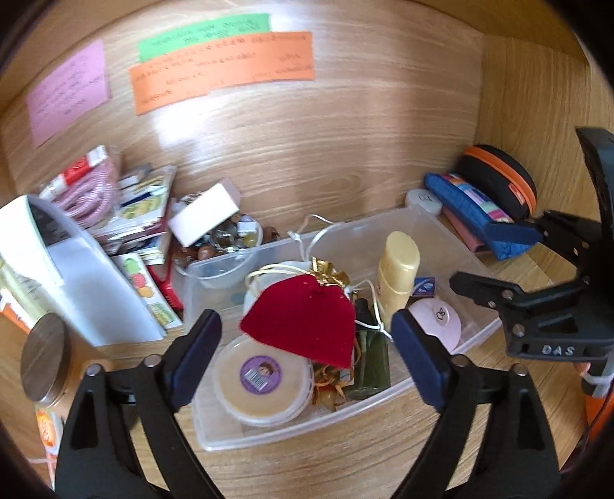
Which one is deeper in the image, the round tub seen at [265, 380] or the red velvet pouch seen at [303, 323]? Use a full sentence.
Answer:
Of the red velvet pouch seen at [303, 323] and the round tub seen at [265, 380], the one sitting further away is the red velvet pouch.
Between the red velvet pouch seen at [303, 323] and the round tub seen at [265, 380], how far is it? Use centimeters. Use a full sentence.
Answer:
Going straight from the round tub seen at [265, 380] to the red velvet pouch seen at [303, 323] covers 4.7 cm.
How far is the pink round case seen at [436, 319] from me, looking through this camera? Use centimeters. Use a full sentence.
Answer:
Measured from the camera, the pink round case seen at [436, 319] is 17.4 cm away.
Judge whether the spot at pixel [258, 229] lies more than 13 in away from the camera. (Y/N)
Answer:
N
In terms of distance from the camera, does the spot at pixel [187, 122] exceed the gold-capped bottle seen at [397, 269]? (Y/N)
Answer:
Y
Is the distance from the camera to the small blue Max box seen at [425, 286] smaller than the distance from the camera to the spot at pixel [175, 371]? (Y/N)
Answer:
N
